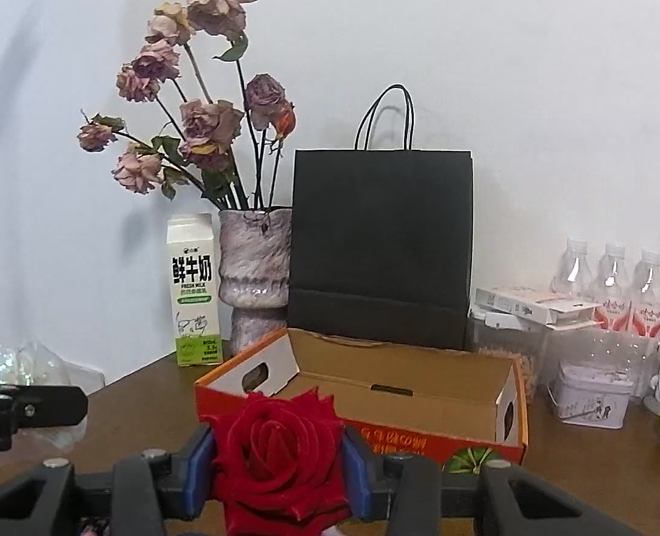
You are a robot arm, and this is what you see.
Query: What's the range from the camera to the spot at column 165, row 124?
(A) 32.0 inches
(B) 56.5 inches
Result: A
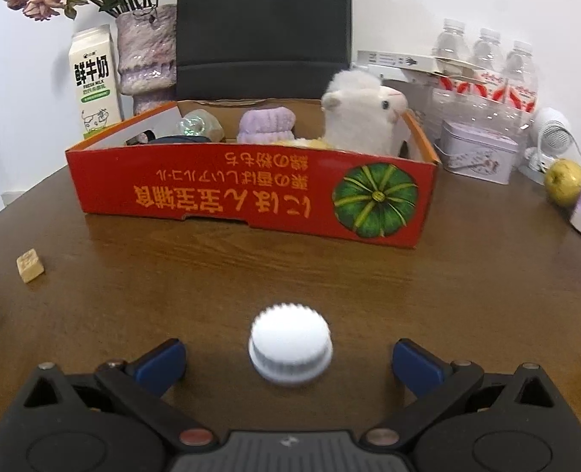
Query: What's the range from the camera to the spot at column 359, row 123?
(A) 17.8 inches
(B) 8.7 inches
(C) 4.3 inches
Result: B
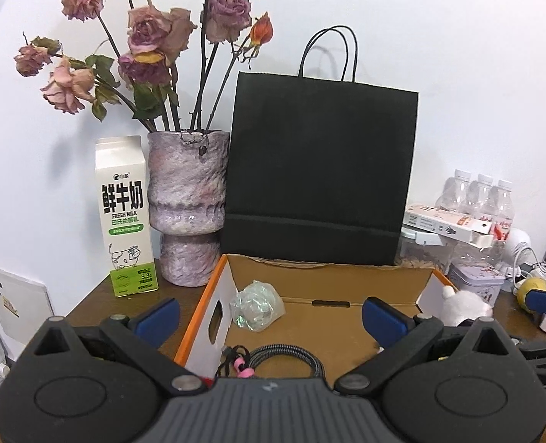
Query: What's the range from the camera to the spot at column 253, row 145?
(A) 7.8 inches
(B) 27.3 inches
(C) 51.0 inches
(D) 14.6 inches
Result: D
